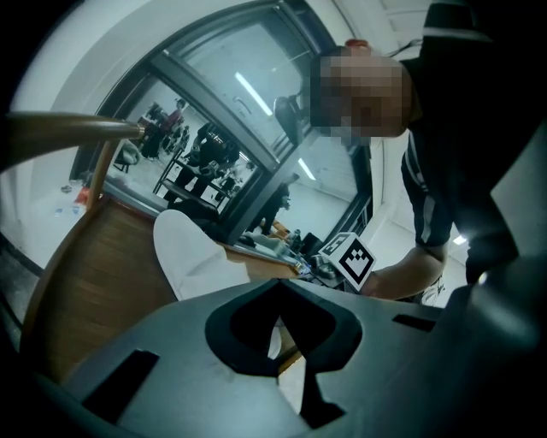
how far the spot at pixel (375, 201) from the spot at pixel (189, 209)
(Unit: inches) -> That's roughly 114.0 inches.
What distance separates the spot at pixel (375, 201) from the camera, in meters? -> Estimated at 2.150 meters.
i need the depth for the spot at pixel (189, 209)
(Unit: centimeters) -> 77.0 centimeters.
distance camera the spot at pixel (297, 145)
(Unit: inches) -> 29.6 inches.
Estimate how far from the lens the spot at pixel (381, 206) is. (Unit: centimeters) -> I'd say 252.2 centimeters.
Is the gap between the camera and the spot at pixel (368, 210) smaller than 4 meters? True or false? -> True.
